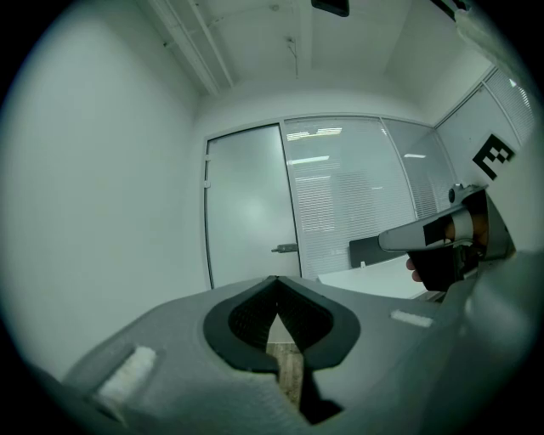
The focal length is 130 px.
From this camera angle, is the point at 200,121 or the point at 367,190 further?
the point at 200,121

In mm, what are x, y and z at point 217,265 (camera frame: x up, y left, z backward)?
(-466, 520, -1087)

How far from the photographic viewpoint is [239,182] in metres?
1.17

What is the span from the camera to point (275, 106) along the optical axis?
4.037 ft

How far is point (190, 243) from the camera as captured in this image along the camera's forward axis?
1.10 metres

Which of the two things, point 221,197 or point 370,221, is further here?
point 221,197

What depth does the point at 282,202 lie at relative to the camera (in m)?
1.09

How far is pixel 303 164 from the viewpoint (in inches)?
43.22

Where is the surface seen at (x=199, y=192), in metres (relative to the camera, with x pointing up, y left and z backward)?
(0.231, 0.747, -1.179)

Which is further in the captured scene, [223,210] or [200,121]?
[200,121]

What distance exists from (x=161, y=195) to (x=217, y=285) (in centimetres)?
95.5

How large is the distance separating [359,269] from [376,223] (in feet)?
1.40

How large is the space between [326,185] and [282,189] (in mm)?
388

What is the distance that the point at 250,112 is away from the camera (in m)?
1.26

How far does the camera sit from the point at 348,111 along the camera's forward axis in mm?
1117

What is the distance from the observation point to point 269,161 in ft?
3.80

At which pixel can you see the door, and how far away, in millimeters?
[246,211], 1120 millimeters

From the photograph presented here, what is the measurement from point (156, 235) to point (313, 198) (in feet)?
4.37
